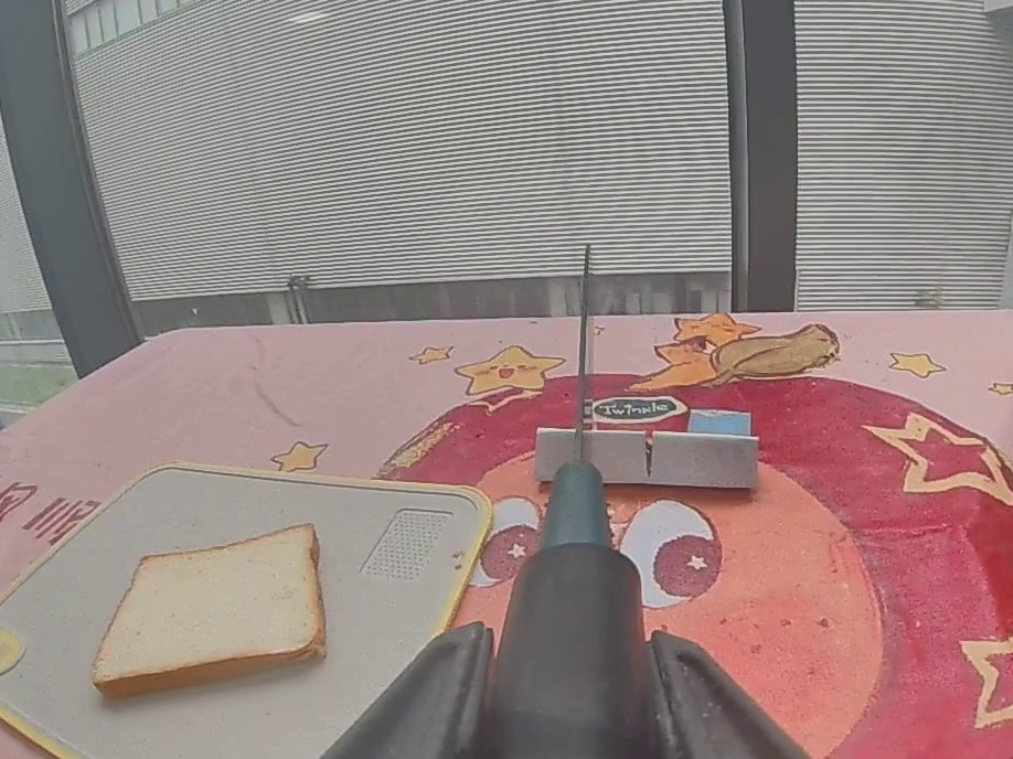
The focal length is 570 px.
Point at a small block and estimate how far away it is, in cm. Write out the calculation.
Position in the image: (686, 459)
Edges: (651, 458), (758, 462)
Apparent size = sqrt((758 - 651)**2 + (462 - 458)**2) = 107 px
True size ~ 5.4 cm
Distance from the camera = focal length * true size / apparent size = 570 * 5.4 / 107 = 28.8 cm
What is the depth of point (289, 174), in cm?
99.2
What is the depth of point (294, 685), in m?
0.190
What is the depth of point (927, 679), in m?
0.167
